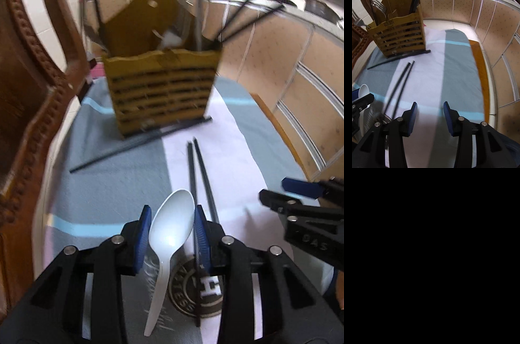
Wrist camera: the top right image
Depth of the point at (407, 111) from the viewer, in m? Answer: about 0.090 m
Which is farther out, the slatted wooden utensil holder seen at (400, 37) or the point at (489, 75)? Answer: the point at (489, 75)
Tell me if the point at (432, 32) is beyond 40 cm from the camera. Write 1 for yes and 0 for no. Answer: 0
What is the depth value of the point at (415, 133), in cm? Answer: about 12.8 cm
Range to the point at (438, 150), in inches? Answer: about 4.4 in
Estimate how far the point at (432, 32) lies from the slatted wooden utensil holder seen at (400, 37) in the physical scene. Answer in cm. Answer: about 15.3 cm
